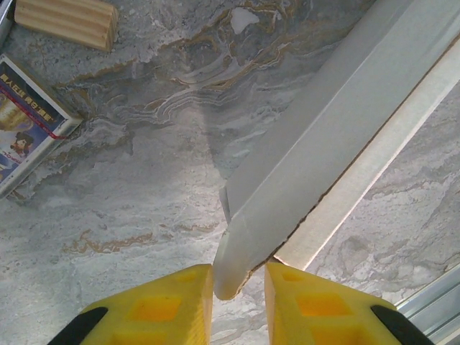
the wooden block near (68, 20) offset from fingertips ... Left by 4.5 inches, up by 3.3 inches, forward by 5.8 inches
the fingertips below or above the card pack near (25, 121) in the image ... Below
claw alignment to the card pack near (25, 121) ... Left by 5.7 inches, up by 0.8 inches
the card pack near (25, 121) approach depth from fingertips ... 4.6 inches
